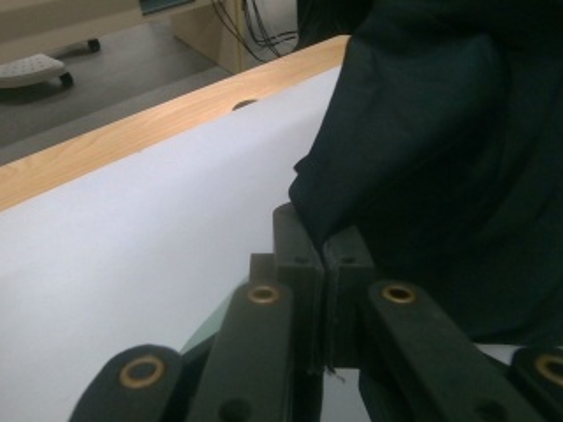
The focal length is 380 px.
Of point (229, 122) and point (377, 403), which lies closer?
point (377, 403)

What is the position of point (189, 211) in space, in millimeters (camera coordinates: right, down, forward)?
(-77, 1, 315)

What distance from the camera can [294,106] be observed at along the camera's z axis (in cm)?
42.2

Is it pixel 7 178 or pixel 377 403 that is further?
pixel 7 178

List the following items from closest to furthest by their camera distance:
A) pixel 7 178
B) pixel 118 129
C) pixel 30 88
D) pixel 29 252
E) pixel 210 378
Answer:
pixel 210 378 < pixel 29 252 < pixel 7 178 < pixel 118 129 < pixel 30 88

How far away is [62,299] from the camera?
0.849 feet

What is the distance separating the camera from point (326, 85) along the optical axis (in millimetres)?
454

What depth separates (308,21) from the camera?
53.54 inches

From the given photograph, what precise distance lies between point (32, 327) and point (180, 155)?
0.189 metres

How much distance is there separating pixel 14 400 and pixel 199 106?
13.52 inches

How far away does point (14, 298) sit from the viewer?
25.9 cm

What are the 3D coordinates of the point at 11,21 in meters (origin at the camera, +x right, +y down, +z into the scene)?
(-0.779, -0.546, 1.068)

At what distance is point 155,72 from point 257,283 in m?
1.834

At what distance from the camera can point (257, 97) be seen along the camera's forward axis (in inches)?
18.43

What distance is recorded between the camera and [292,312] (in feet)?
0.225

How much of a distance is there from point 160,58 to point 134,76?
0.609ft

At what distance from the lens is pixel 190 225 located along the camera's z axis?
0.998 feet

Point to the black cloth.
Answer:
(389, 167)
